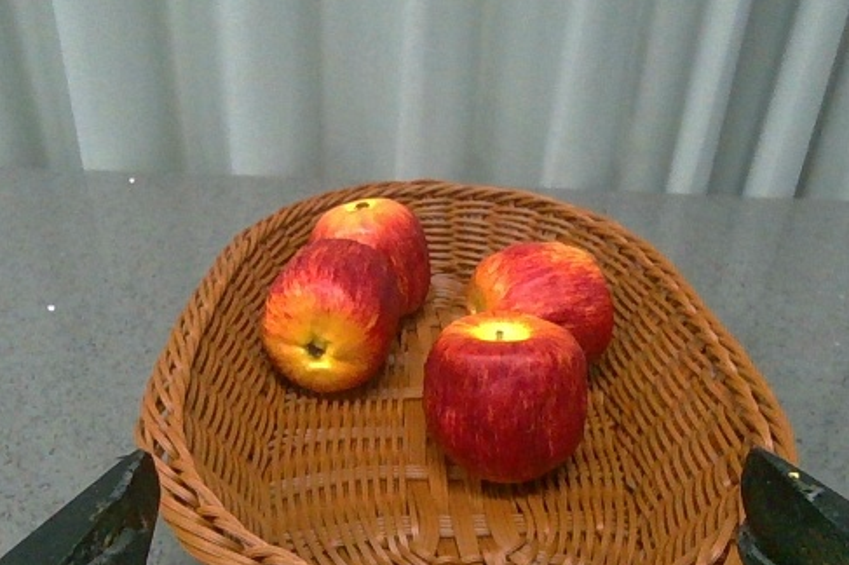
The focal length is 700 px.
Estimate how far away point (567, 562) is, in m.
0.260
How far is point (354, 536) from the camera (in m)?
0.268
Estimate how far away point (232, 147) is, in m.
0.674
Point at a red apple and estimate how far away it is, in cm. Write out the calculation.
Location: (379, 222)
Endpoints: (339, 205), (430, 282)
Apparent size = √((430 − 339)² + (282 − 205)²) = 119 px
Actual size ≈ 6.7 cm
Depth = focal length × actual size / apparent size = 700 × 6.7 / 119 = 39.4 cm
